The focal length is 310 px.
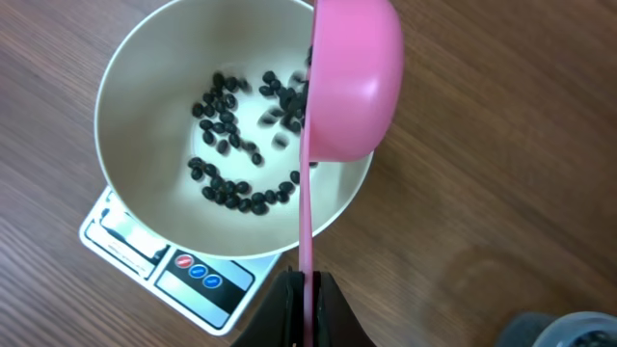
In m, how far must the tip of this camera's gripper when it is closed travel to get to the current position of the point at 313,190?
0.142

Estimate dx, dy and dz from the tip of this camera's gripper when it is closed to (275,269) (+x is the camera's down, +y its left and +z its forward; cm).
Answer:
(5.0, 2.6, 18.1)

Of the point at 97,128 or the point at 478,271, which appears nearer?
the point at 97,128

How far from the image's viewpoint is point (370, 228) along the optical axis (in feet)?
0.928

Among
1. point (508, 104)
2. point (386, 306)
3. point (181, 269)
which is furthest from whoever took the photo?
point (508, 104)

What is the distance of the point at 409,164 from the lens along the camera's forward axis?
0.290 meters

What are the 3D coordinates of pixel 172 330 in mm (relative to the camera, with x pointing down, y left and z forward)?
(136, 115, 268)

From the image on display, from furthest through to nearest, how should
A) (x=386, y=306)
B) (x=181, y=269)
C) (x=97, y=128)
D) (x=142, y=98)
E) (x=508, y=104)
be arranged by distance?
(x=508, y=104) → (x=386, y=306) → (x=181, y=269) → (x=142, y=98) → (x=97, y=128)

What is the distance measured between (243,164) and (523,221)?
0.857 ft

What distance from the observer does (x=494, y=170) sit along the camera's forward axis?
0.959 ft

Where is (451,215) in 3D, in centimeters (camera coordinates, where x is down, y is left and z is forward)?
(3.9, -13.5, 28.7)

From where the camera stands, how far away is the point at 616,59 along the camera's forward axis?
0.307 m

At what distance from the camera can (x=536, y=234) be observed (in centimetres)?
28.8

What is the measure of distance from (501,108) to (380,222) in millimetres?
162

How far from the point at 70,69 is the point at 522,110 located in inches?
16.90

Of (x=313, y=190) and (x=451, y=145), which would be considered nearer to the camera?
(x=313, y=190)

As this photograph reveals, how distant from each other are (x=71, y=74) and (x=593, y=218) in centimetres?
50.6

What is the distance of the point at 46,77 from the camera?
0.940 feet

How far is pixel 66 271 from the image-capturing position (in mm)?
270

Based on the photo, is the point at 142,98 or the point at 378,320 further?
the point at 378,320

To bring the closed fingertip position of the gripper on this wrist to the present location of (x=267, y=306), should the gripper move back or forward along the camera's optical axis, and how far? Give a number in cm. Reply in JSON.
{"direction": "back", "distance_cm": 2.5}

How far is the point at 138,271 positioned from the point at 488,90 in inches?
14.04

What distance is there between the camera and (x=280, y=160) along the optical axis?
248 millimetres

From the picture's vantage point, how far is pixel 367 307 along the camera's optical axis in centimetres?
27.6

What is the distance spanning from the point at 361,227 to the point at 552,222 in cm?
18.1

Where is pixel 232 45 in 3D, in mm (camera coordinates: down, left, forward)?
(-97, 55, 237)

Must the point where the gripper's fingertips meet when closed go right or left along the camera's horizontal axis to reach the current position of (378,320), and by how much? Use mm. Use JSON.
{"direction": "right", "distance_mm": 65}
